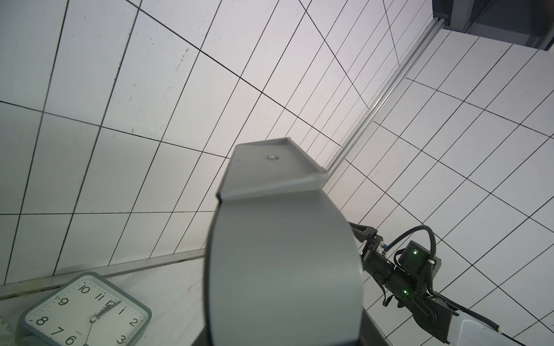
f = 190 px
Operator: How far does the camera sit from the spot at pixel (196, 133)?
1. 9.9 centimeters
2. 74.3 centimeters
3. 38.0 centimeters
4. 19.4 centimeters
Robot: 3. 38.0 centimeters
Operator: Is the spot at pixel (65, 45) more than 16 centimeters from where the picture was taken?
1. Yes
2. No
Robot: 1. Yes
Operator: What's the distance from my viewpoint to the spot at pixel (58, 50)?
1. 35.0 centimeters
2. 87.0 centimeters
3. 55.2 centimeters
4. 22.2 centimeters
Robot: 4. 22.2 centimeters
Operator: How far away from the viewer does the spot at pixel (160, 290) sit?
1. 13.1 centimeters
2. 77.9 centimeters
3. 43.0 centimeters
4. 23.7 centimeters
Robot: 3. 43.0 centimeters
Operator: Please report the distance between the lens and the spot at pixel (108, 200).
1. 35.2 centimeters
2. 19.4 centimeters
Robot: 1. 35.2 centimeters
